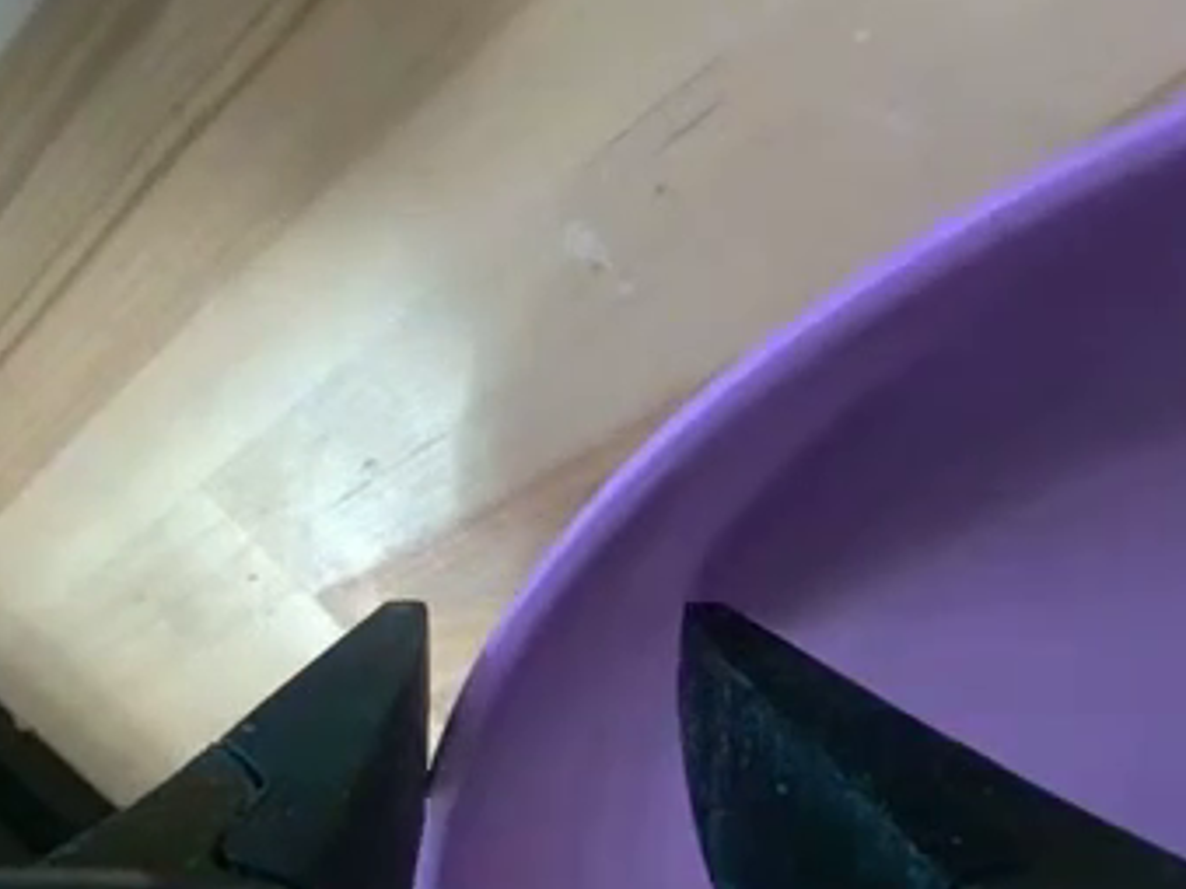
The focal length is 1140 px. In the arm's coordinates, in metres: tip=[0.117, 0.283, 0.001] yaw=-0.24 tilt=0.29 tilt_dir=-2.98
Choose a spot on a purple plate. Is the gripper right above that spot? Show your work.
Purple plate: pixel (1131, 481)
Going straight down, the gripper lands at: (571, 656)
Offset right in the picture ~ 0.049 m
Offset up in the picture ~ 0.018 m
Picture right, in the arm's axes = (cos(yaw), sin(yaw)) = (cos(-0.24), sin(-0.24)) = (0.971, -0.238)
Picture up, in the arm's axes = (-sin(yaw), cos(yaw)) = (0.238, 0.971)
Move = offset right * picture right + offset up * picture up = 0.049 * (0.971, -0.238) + 0.018 * (0.238, 0.971) = (0.052, 0.006) m
New position = tip + move = (0.117, 0.283) + (0.052, 0.006) = (0.169, 0.289) m
Distance to move = sqrt(0.052**2 + 0.006**2) = 0.052 m
Lined up (within 0.02 m)? 0.052 >= 0.02, so no
